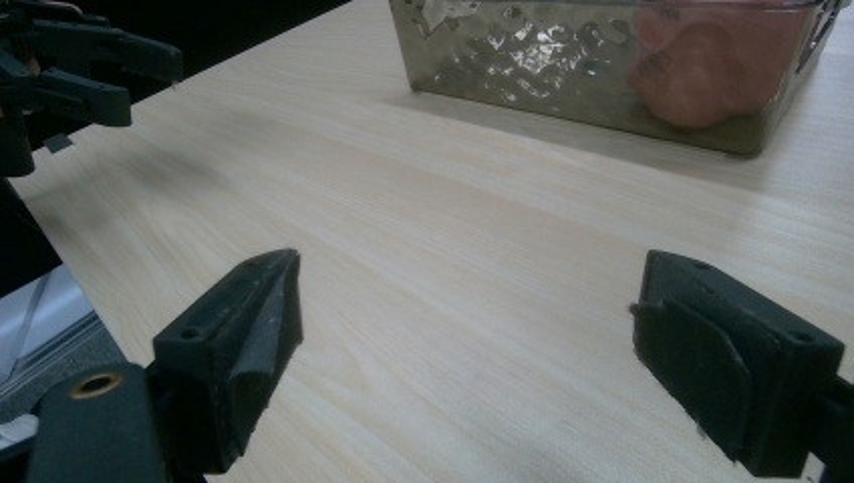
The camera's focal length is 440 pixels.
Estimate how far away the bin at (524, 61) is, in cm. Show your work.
Actual size ≈ 25.3 cm
Edge pixels: (409, 79), (796, 79)
Size in the image = 796 - 409 = 387 px
Distance from the camera = focal length × actual size / size in the image = 440 × 25.3 / 387 = 28.8 cm
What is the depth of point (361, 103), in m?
0.379
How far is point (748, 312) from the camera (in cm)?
6.8
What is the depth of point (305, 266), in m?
0.240
